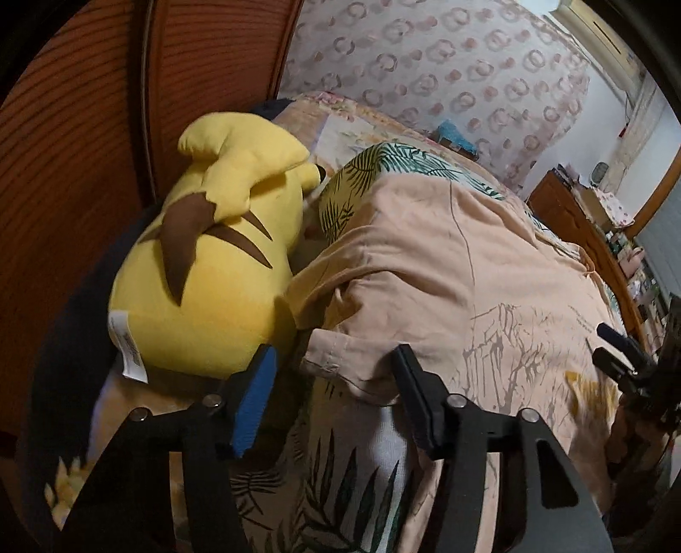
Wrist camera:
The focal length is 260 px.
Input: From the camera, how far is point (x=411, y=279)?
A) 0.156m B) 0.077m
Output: A
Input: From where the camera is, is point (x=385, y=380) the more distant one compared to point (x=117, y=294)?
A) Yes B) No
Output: B
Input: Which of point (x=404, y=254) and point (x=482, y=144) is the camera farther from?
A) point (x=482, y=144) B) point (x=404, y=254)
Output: A
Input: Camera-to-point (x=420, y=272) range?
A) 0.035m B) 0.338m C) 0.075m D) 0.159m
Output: D
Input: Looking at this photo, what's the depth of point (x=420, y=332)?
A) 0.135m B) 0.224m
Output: A
